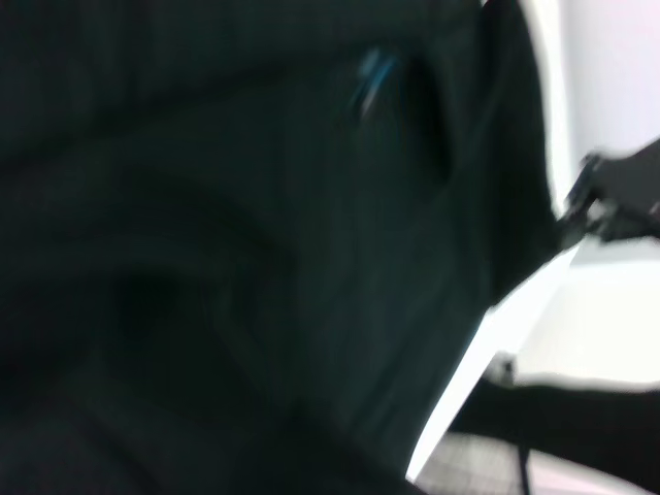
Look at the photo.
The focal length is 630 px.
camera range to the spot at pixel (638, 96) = 75cm
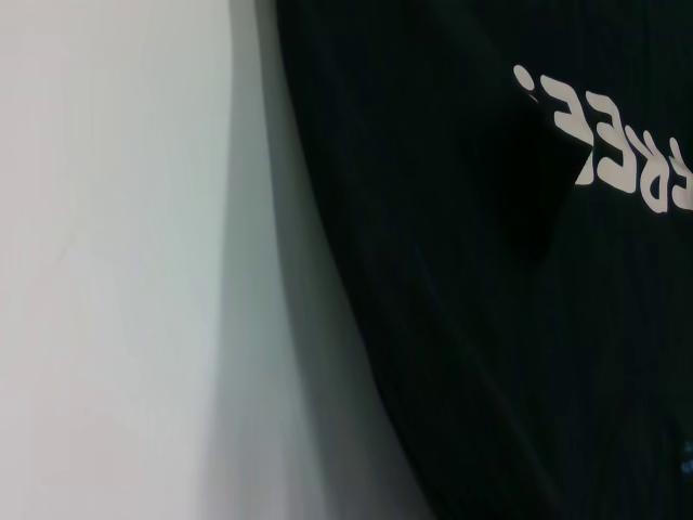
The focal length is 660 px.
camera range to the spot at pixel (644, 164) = 35cm
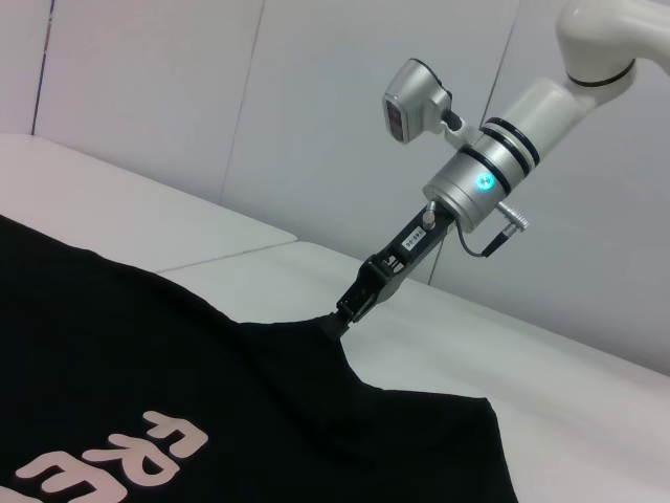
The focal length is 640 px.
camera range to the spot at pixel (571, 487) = 45cm
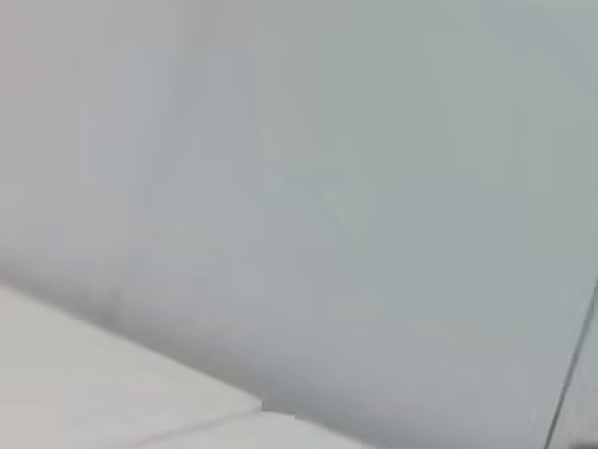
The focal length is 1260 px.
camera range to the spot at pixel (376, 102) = 89cm
